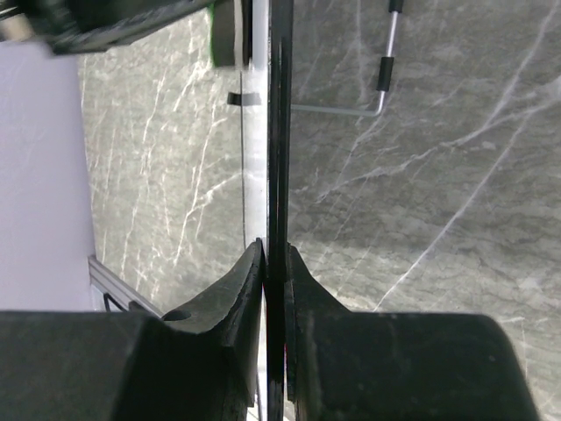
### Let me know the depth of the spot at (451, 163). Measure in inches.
11 in

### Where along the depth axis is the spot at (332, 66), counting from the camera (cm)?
32 cm

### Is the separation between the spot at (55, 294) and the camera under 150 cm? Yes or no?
yes

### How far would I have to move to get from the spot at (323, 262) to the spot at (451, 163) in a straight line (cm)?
16 cm

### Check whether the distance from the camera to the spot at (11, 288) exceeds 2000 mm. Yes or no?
no

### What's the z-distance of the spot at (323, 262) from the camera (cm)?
37 cm

